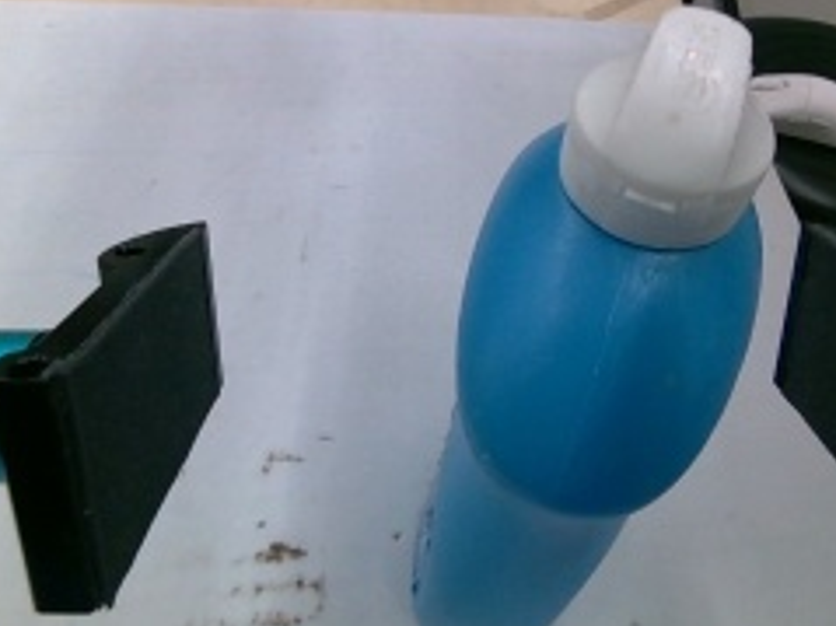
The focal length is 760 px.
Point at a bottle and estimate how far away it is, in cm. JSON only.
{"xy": [610, 285], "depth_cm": 12.0}
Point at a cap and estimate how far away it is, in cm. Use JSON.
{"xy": [666, 138], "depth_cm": 10.9}
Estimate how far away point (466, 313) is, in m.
0.137
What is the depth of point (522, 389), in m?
0.125
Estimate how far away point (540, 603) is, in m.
0.182
